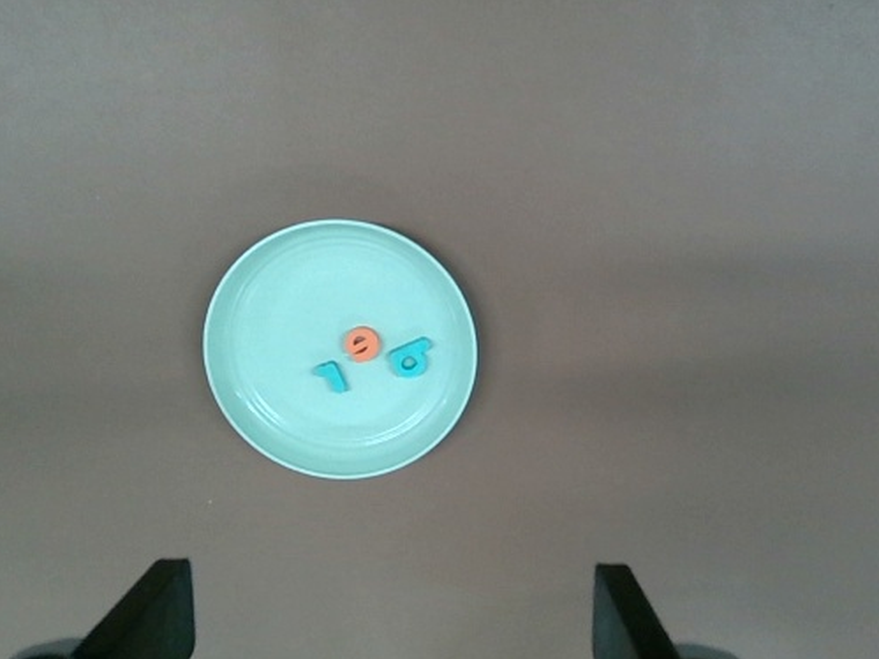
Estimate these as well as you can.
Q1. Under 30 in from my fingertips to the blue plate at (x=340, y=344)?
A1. Yep

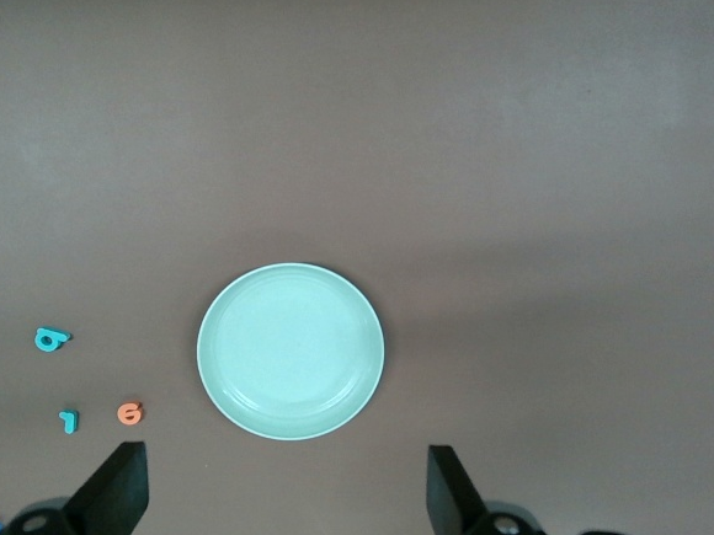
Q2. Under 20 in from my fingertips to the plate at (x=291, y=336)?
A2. Yep

